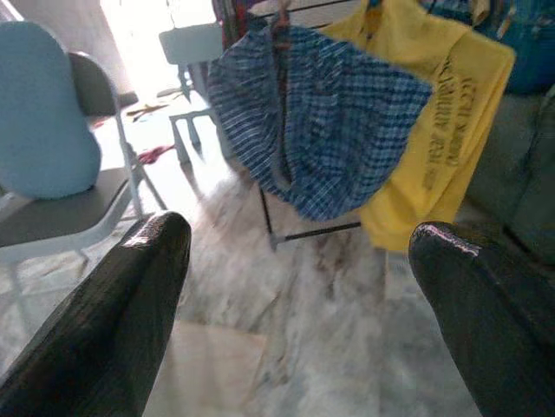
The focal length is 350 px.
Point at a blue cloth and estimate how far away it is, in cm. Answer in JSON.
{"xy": [48, 148], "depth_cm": 87.2}
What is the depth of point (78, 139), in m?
0.883
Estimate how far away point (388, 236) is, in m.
0.736
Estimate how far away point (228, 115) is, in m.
0.682
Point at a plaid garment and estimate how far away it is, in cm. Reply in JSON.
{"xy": [353, 108], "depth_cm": 55.7}
